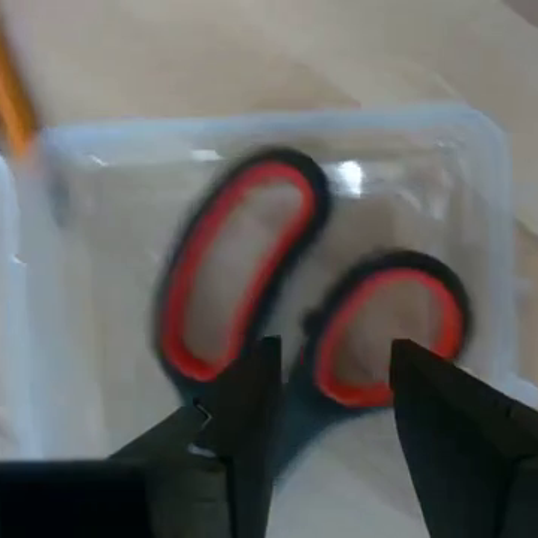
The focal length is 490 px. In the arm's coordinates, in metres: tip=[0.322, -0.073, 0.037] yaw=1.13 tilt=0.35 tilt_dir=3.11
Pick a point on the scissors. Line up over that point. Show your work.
Scissors: at (326, 401)
Where the gripper would land: (343, 336)
Error right in the image ≈ -0.005 m
Error up in the image ≈ -0.020 m
Image right, in the arm's axes = (cos(yaw), sin(yaw)) = (cos(1.13), sin(1.13)) = (0.427, 0.904)
Image up, in the arm's axes = (-sin(yaw), cos(yaw)) = (-0.904, 0.427)
Move = error right · image right + error up · image up = -0.005 · (0.427, 0.904) + (-0.020) · (-0.904, 0.427) = (0.016, -0.013) m
Goal = tip + move = (0.322, -0.073) + (0.016, -0.013) = (0.338, -0.086) m
Distance to move = √(0.016² + (-0.013)²) = 0.021 m
Lined up already (within 0.02 m)? 0.021 ≥ 0.02, so no
